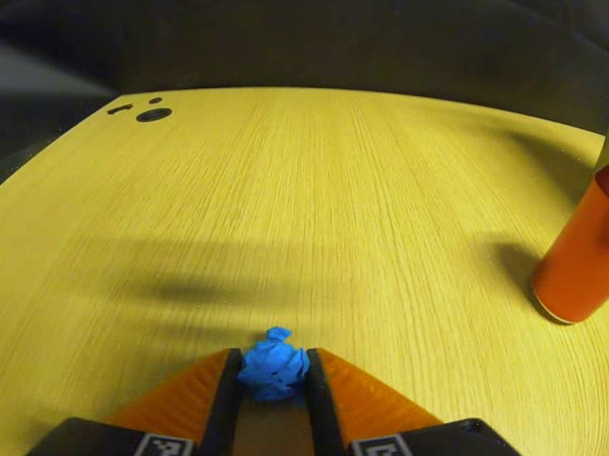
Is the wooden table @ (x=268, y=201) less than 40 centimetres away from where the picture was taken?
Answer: Yes
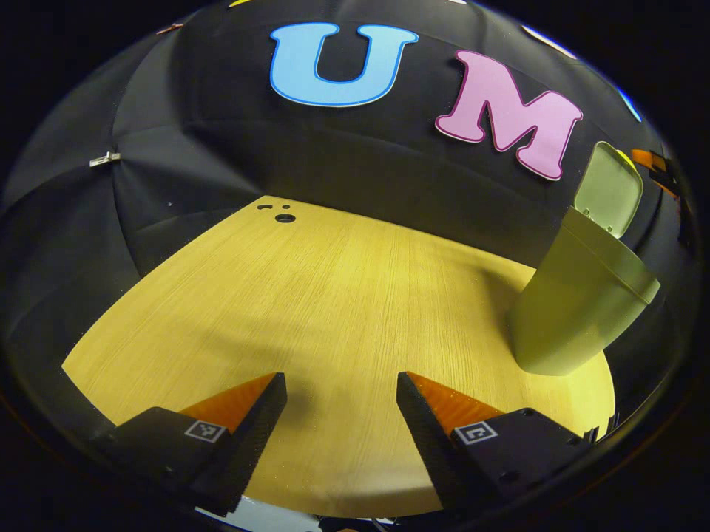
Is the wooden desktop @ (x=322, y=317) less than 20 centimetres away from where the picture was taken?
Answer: No
